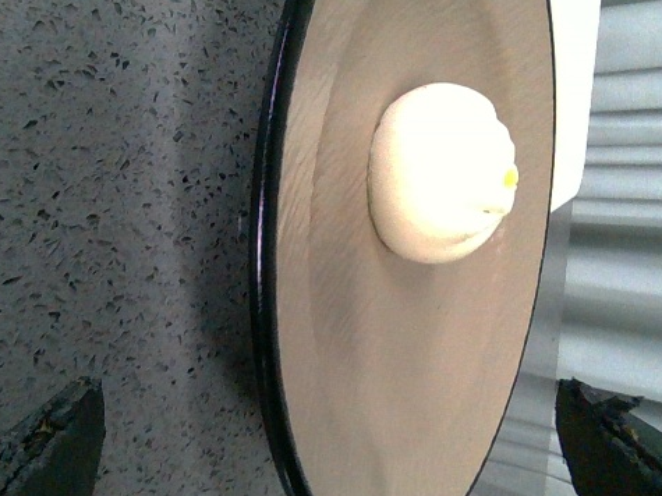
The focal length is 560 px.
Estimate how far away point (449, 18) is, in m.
0.19
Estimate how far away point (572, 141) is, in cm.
48.8
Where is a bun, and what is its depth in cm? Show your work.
Location: (441, 172)
Edge pixels: (443, 82), (443, 262)
Span in the image = 262 - 82 = 180 px
Real span ≈ 5.5 cm
Depth = focal length · real span / span in the image = 560 · 5.5 / 180 = 17.1 cm
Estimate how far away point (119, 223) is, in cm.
13.1
